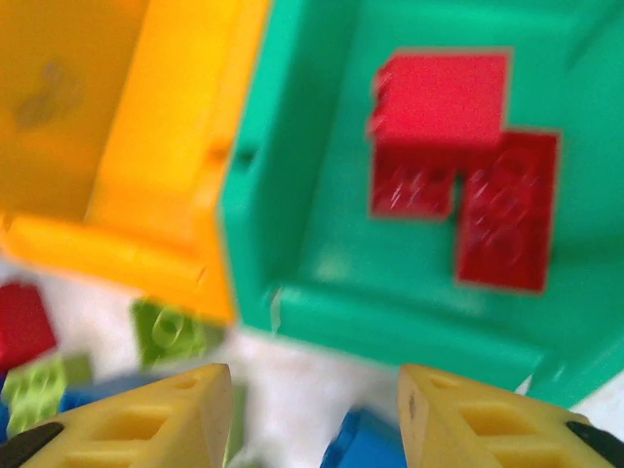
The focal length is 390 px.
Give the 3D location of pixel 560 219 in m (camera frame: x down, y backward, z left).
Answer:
(-0.007, -0.142, -0.093)

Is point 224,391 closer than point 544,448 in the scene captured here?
No

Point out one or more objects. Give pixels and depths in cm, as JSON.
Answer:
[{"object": "green bin", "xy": [322, 195], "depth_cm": 18.2}, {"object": "orange-yellow bin", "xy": [146, 146], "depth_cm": 20.4}]

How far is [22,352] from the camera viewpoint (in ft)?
0.606

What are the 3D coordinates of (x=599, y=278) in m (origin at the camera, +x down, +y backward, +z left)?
(0.012, -0.112, -0.085)

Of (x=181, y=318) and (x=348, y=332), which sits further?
(x=181, y=318)

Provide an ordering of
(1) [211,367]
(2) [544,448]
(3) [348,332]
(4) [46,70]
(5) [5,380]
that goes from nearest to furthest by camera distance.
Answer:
(2) [544,448] → (1) [211,367] → (3) [348,332] → (4) [46,70] → (5) [5,380]

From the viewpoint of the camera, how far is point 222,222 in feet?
0.370

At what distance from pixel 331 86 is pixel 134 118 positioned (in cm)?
11.3

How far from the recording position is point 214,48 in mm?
204

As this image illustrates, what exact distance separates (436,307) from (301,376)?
70mm

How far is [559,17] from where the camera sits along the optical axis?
0.173 meters

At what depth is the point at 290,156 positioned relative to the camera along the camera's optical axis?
13.3cm

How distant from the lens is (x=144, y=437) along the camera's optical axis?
0.233 ft

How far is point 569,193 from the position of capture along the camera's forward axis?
5.50 inches

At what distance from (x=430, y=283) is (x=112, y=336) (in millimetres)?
163

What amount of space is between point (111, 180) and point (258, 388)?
134 millimetres

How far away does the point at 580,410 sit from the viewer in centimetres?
15.7
